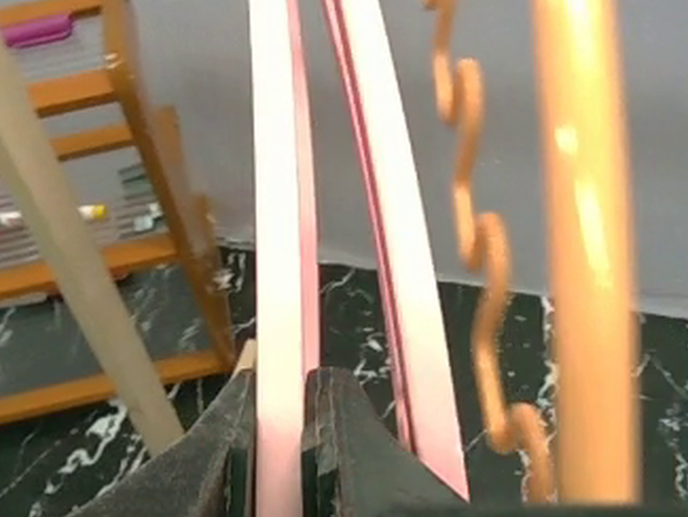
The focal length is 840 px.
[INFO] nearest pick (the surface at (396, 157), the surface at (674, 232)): the surface at (396, 157)
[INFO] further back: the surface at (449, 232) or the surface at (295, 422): the surface at (449, 232)
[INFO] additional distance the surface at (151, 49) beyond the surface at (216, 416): 53.7 centimeters
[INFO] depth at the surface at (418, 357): 13.1 centimeters
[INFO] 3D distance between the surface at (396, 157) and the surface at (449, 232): 55.4 centimeters
